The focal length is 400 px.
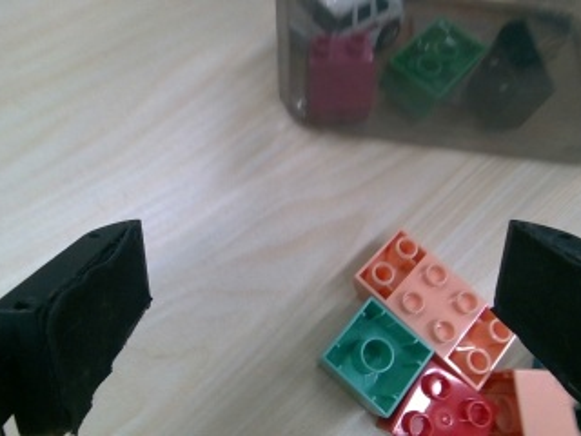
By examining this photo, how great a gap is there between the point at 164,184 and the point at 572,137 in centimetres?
22.2

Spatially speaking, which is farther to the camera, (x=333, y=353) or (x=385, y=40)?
(x=385, y=40)

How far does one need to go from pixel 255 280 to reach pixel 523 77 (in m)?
0.20

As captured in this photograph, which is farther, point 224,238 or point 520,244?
point 224,238

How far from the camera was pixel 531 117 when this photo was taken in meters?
0.22

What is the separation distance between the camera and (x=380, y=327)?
160mm

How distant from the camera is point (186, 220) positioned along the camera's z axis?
0.19 meters

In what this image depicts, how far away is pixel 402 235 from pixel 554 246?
0.10 meters

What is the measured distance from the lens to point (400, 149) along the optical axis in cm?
21.2

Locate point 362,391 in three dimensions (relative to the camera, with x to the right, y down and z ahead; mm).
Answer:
(26, 64, 144)

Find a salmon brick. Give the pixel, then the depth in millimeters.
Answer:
(434,300), 162 millimeters

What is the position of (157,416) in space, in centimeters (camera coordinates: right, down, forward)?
(-5.3, 8.0, 15.7)

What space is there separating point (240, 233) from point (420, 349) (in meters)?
0.09

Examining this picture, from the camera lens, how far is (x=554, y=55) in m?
0.24

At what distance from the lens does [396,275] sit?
0.17 m

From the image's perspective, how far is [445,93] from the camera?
0.22 m

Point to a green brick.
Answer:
(434, 62)

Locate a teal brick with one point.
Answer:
(376, 355)

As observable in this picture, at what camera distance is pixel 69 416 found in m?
0.06

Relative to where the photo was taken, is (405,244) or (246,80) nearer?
(405,244)

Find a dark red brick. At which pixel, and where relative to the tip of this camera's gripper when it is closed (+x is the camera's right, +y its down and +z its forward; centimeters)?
[342,77], offset (1.5, -7.2, 6.6)
